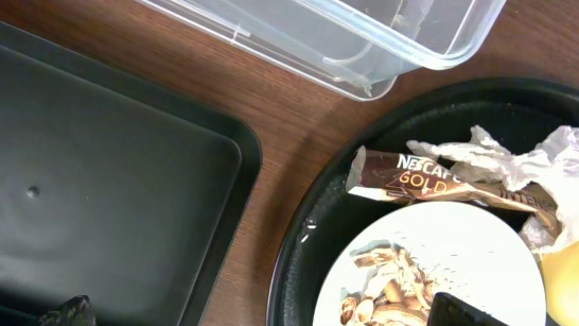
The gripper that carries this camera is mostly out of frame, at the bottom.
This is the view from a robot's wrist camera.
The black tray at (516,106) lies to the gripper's right.
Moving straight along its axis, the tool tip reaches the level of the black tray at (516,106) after 209 millimeters.
